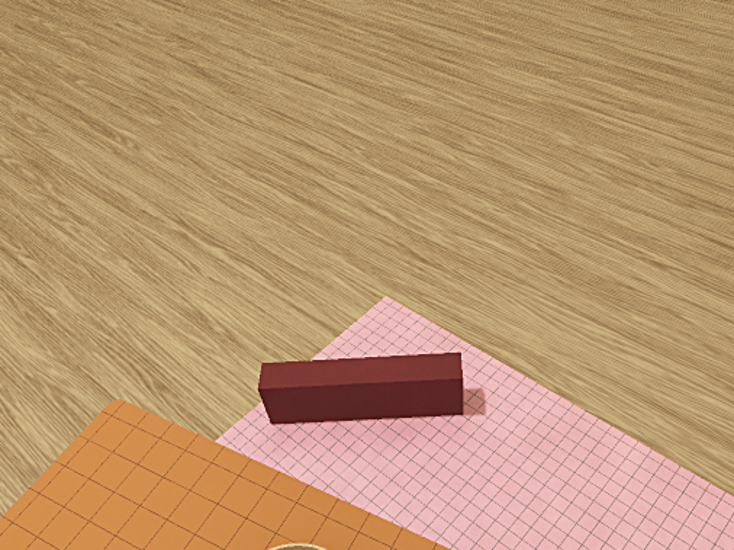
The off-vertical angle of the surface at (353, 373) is 90°.
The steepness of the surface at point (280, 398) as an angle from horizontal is 90°.
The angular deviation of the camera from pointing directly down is 47°.
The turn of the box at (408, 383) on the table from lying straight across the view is 1°.
